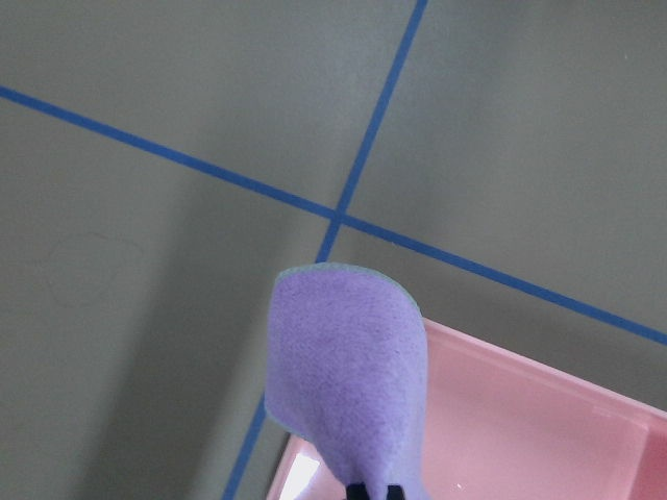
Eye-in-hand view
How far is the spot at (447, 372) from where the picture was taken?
437 millimetres
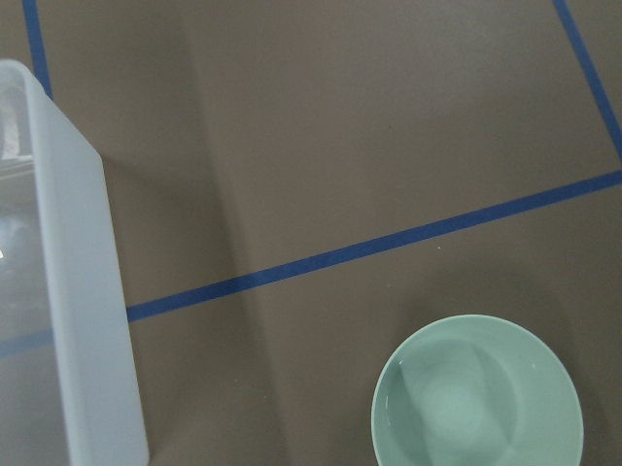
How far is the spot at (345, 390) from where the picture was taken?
294 millimetres
